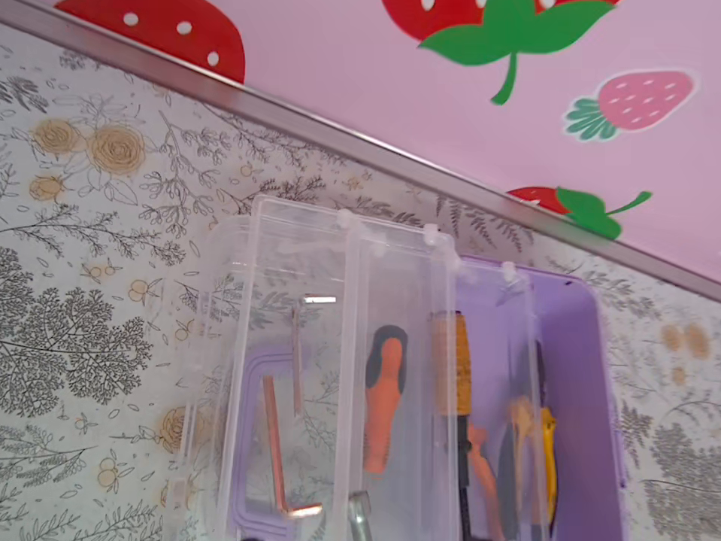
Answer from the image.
Prompt: Camera-to-spot at pixel (491,169) range? Give it in metres.
Response: 0.515 metres.

Prompt: how far away is the spot at pixel (554,133) from the spot at pixel (181,189)
Give it in metres.
Response: 0.327 metres.

Prompt: depth of the spot at pixel (319,165)
Give it in metres.
Response: 0.454 metres.

Prompt: Which is nearer to us in this shot, the spot at pixel (696,251) or the spot at pixel (35,394)?
Response: The spot at pixel (35,394).

Prompt: I want to know how far the spot at pixel (181,189) is from the camera. Give it in metres.
Response: 0.402 metres.

Prompt: I'm checking: the spot at pixel (554,133) further than 0.2 metres from the camera?
Response: Yes.

Prompt: what's the real distance the spot at pixel (255,156) to the spot at pixel (491,169)
Give it in metres.
Response: 0.238 metres.

Prompt: Is the spot at pixel (255,156) out past 0.73 metres from the camera?
Response: No.

